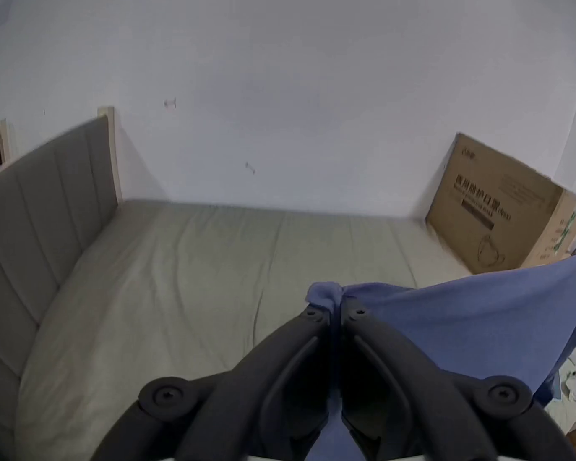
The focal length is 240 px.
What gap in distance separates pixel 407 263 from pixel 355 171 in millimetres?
434

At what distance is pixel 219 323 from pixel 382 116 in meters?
0.911

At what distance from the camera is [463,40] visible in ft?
1.967

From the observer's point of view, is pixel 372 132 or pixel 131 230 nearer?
pixel 131 230

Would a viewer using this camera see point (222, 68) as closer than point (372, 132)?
Yes

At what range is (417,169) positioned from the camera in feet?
3.202

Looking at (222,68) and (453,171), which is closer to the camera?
(222,68)

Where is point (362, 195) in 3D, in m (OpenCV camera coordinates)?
(0.335, -0.154, 1.029)

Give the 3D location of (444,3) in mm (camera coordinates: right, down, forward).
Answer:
(591, -923, 506)

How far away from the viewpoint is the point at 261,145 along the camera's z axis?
2.822 feet

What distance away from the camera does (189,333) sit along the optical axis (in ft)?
1.655

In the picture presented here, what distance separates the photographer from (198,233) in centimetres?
80.4

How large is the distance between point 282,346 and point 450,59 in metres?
1.172

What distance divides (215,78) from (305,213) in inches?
25.28

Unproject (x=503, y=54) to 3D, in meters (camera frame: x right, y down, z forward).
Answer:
(1.030, -0.862, 0.601)

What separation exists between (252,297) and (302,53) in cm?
79.3

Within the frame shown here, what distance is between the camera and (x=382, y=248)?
872 millimetres

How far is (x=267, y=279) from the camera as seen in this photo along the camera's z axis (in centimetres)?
68.3

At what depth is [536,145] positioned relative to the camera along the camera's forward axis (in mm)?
894

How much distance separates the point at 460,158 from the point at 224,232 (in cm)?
108.8

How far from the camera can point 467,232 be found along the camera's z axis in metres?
0.850
